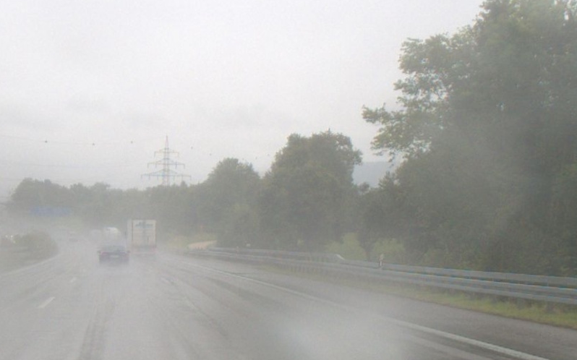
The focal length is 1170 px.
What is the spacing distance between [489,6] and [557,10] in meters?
7.33

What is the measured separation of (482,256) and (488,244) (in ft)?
2.19

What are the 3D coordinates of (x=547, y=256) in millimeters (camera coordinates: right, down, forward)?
(10131, 2922, 47321)

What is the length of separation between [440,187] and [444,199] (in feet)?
2.72

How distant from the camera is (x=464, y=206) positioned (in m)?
75.8

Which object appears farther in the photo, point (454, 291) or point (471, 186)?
point (471, 186)

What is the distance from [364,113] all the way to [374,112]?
689 mm

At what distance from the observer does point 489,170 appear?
2665 inches

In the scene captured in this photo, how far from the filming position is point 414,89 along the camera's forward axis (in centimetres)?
7438

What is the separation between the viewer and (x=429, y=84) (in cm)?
7393

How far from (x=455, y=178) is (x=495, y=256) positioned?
29.2 metres

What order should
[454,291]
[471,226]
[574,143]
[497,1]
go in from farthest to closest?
1. [471,226]
2. [497,1]
3. [574,143]
4. [454,291]

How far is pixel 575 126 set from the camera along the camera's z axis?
5834cm

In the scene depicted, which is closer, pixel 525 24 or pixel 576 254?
pixel 576 254

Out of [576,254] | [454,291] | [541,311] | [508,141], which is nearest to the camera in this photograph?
[541,311]

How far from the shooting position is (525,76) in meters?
61.5

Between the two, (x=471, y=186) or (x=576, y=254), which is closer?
(x=576, y=254)

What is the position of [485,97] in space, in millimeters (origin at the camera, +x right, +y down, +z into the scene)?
(10127, -4030, 62461)

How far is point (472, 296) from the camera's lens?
3325 centimetres

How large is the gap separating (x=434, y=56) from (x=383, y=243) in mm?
26769

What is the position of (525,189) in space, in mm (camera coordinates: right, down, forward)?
(12256, 520, 62883)

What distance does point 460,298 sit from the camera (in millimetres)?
32648

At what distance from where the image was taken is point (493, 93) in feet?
205
